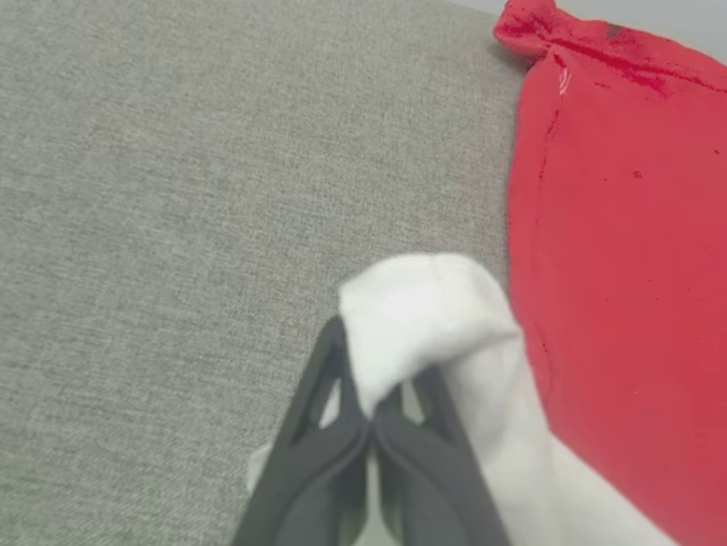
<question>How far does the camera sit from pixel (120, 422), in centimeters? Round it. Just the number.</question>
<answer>17</answer>
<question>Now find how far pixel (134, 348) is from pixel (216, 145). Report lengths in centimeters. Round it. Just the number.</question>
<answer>9</answer>
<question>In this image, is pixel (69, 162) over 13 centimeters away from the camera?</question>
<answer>yes</answer>
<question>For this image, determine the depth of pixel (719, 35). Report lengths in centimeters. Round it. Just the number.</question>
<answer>55</answer>
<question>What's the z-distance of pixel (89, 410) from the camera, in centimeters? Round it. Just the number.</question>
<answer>17</answer>
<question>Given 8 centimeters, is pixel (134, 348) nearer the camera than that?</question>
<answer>no</answer>
